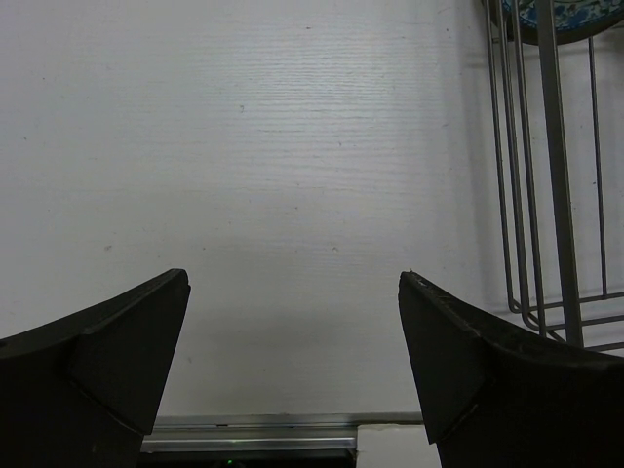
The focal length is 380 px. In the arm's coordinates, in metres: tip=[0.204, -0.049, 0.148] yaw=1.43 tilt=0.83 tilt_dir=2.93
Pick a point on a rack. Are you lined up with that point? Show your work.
Rack: at (517, 185)
Where the gripper would land, going straight down: (284, 248)
Offset right in the picture ≈ 0.176 m
Offset up in the picture ≈ 0.048 m
Picture right, in the arm's axes = (cos(yaw), sin(yaw)) = (cos(1.43), sin(1.43)) = (0.140, 0.990)
Picture up, in the arm's axes = (-sin(yaw), cos(yaw)) = (-0.990, 0.140)
Move = offset right × picture right + offset up × picture up = 0.176 × (0.140, 0.990) + 0.048 × (-0.990, 0.140) = (-0.023, 0.181) m
Goal = tip + move = (0.204, -0.049) + (-0.023, 0.181) = (0.181, 0.132) m
Length of the move = √((-0.023)² + 0.181²) = 0.182 m
Lined up (within 0.02 m)? 0.182 ≥ 0.02, so no
